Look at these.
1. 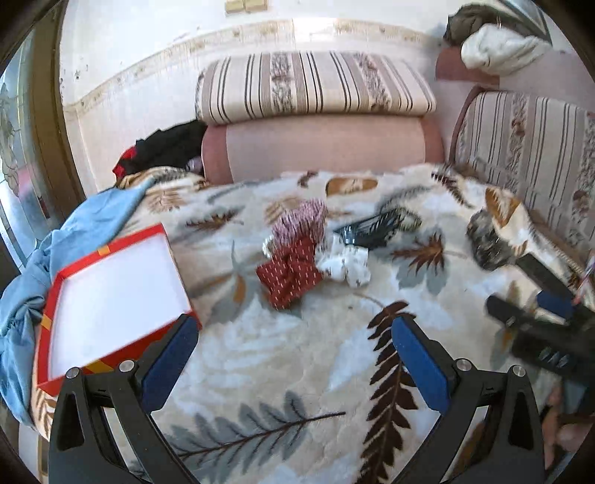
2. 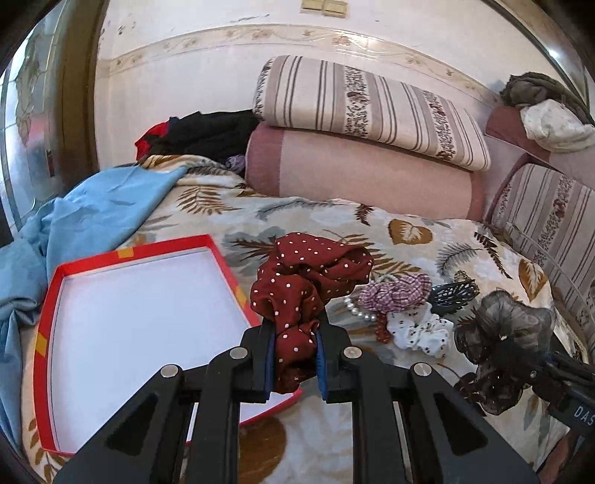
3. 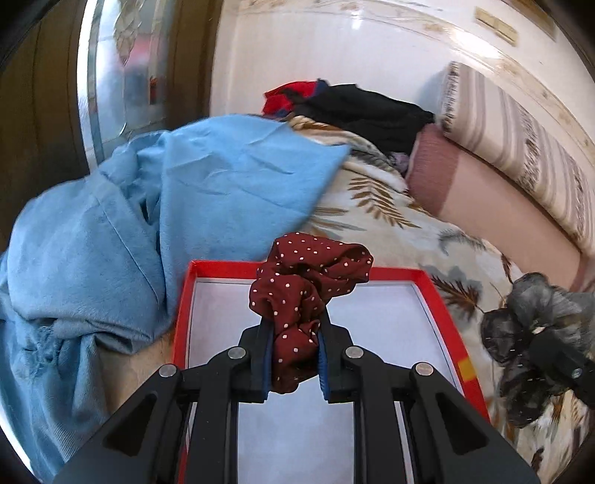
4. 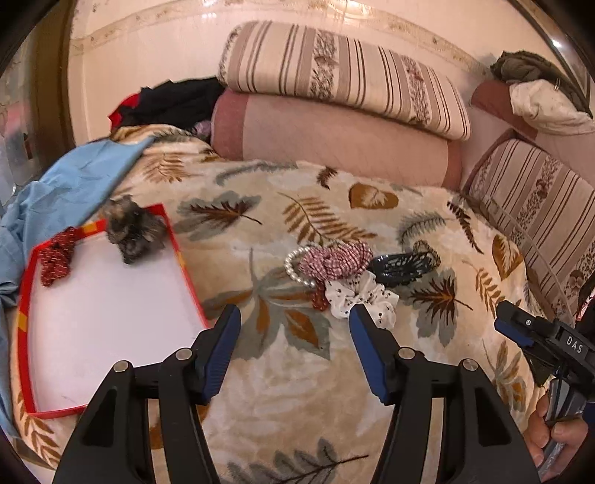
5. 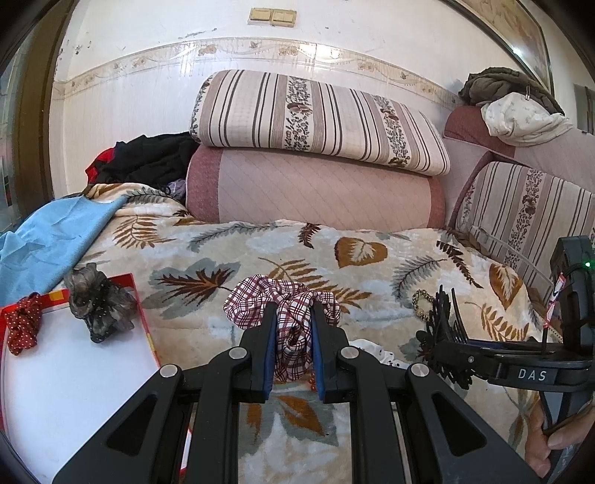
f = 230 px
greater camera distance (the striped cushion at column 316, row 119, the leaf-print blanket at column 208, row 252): striped cushion
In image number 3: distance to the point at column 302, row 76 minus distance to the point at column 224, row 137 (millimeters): 262
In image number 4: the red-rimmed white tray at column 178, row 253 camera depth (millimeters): 247
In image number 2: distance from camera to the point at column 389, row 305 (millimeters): 234
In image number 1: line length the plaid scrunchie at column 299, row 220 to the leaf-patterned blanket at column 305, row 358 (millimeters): 156
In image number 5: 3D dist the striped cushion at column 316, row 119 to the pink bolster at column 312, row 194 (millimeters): 190
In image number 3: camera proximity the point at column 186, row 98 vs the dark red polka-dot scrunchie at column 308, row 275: dark red polka-dot scrunchie at column 308, row 275
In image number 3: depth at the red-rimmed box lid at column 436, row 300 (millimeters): 226
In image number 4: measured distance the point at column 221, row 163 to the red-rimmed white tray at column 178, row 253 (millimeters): 337
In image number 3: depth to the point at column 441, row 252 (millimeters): 340
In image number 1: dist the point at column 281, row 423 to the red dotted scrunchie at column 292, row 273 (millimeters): 147
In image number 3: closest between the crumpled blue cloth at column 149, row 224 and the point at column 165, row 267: point at column 165, row 267
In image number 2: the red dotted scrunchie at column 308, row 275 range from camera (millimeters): 110
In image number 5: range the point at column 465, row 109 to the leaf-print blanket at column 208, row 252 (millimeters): 1109
